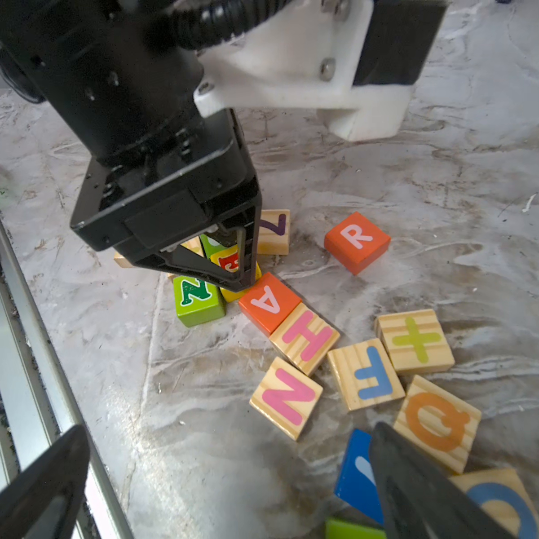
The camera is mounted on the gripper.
### Could you tell me how far to the left or right the glared wood block at (x=303, y=337) is from the fingers in millimeters?
42 right

### What is the depth gap between the gripper fingertips and the glared wood block at (x=303, y=337), along the approach direction only in millimeters? Number only.
78

